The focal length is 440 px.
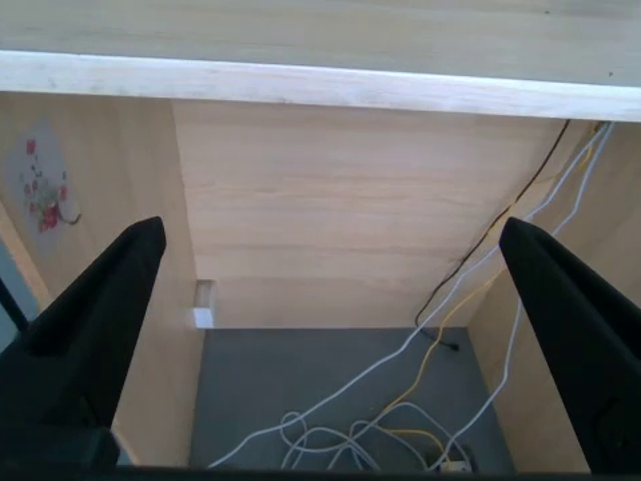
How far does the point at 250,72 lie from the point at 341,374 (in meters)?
1.002

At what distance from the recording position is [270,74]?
0.214 m

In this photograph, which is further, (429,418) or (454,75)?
(429,418)

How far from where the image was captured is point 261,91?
0.717ft

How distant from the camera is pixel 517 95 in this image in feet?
0.756

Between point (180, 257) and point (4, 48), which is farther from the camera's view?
point (180, 257)

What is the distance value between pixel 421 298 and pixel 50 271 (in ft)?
3.050

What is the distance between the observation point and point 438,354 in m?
1.193

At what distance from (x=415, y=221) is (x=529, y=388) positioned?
1.504ft

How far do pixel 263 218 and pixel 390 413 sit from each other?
58.0 cm

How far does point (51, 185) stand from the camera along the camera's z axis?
36.7cm

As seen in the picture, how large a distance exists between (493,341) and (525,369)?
0.410ft

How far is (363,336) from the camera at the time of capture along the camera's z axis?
1.188m

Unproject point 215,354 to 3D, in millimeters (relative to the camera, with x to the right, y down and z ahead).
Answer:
(-268, 291, 1104)

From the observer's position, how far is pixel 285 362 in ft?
3.660

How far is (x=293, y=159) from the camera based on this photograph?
799 millimetres

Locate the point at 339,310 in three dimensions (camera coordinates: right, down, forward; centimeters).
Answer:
(4.5, 18.6, 115.8)

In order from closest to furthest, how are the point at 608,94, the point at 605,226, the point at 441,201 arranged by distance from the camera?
the point at 608,94 < the point at 605,226 < the point at 441,201

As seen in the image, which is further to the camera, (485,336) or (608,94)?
(485,336)

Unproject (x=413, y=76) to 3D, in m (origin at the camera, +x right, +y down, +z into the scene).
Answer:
(0.044, -0.079, 0.219)

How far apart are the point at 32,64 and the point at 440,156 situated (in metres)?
0.724

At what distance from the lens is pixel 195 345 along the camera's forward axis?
3.293ft

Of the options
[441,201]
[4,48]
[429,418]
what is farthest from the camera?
[429,418]
